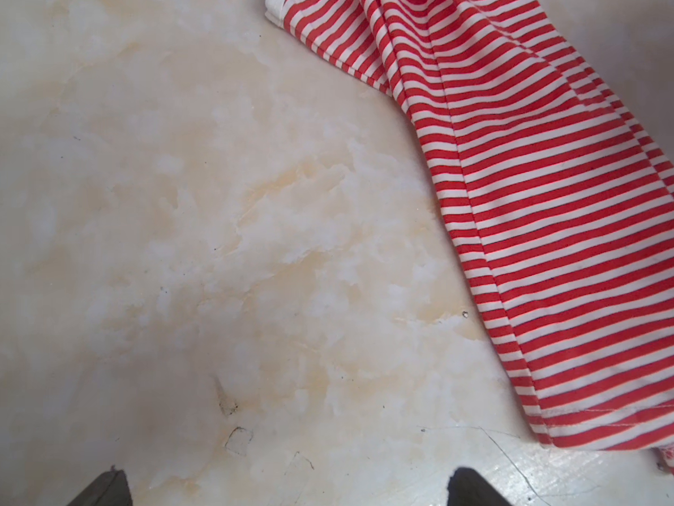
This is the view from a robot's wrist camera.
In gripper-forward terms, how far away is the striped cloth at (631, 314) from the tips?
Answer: Roughly 117 mm
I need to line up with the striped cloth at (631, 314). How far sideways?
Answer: Right 193 mm
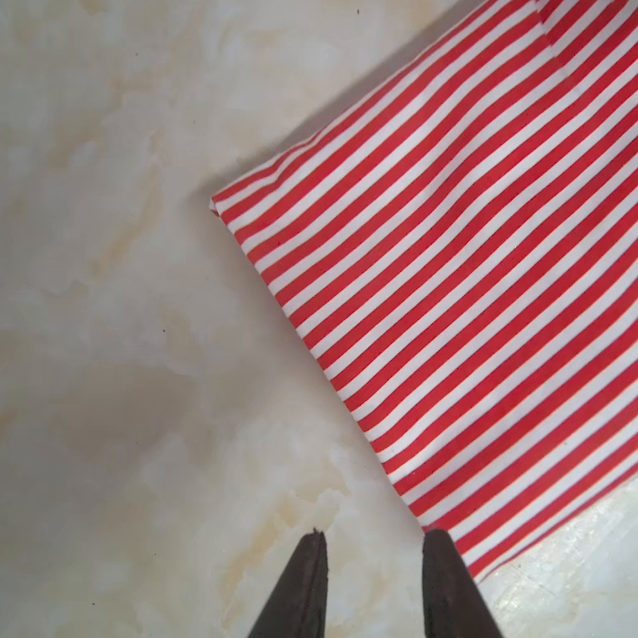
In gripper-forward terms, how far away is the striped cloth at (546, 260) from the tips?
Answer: Roughly 105 mm
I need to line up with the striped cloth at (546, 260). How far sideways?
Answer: Right 76 mm
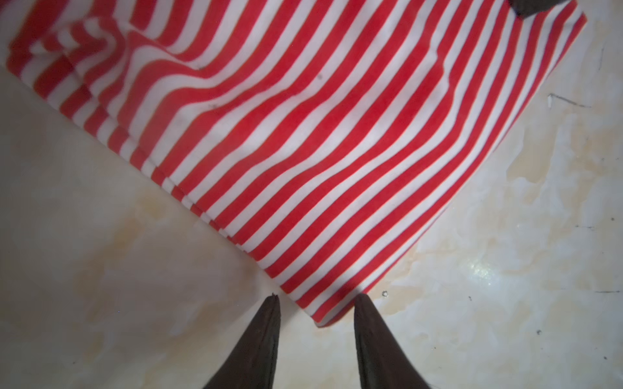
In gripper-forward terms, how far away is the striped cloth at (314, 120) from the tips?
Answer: Roughly 28 mm
